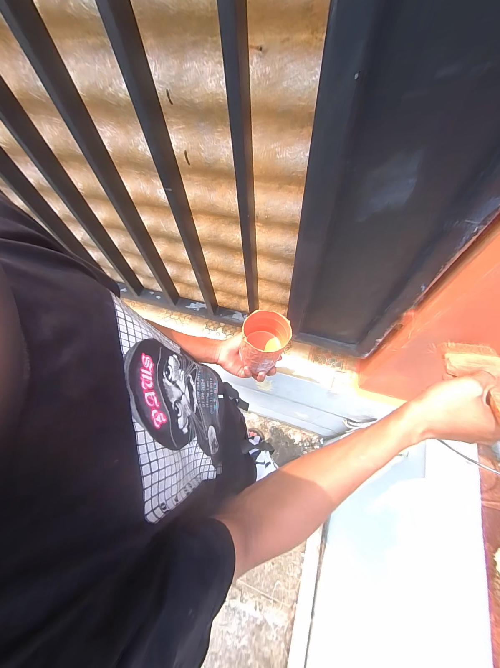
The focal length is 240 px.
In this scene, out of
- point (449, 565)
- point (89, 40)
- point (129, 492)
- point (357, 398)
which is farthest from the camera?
point (449, 565)

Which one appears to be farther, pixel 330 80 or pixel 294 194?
pixel 294 194

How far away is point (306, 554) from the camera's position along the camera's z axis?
1084 millimetres

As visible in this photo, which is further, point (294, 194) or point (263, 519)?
point (294, 194)

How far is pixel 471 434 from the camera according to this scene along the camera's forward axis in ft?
0.829

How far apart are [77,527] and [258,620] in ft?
4.478

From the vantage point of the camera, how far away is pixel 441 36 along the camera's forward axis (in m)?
0.187

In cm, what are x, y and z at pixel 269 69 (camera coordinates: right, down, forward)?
(2.1, -29.0, 26.8)

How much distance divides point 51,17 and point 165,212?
0.249 metres

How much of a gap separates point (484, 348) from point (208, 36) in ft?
1.677

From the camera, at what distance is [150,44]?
28.2 cm

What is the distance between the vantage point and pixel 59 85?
1.112 feet

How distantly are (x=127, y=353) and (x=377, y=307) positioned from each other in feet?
1.400

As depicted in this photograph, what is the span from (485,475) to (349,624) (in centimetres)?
73.5

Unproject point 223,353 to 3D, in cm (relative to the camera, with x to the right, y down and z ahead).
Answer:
(-5.9, 4.4, 54.6)

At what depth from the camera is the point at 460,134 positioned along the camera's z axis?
0.228 m

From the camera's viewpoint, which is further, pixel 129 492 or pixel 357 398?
pixel 357 398

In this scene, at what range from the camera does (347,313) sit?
1.670ft

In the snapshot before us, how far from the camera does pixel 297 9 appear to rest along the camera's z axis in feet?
0.725

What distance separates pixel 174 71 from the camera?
0.295 meters

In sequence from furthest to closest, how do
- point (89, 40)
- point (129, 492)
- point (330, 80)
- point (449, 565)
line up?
1. point (449, 565)
2. point (89, 40)
3. point (330, 80)
4. point (129, 492)

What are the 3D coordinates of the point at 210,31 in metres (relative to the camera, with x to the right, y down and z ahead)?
(-0.042, -0.318, 0.258)

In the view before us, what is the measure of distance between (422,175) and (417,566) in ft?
4.085
